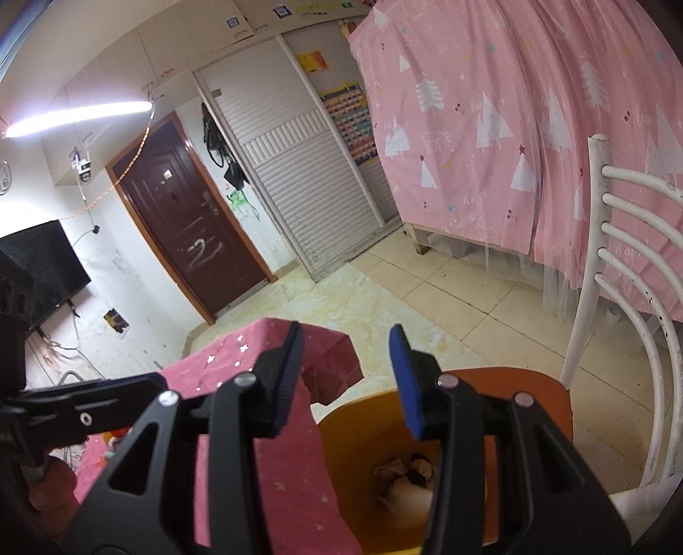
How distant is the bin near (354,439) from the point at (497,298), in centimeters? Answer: It comes to 106.6 cm.
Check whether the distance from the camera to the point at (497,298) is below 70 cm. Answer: No.
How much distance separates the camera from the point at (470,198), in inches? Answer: It's 42.5 in away.
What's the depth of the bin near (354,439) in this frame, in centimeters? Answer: The depth is 33.4 cm.
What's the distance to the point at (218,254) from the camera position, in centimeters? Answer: Close to 240.0 cm.
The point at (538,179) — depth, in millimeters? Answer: Approximately 717 mm.
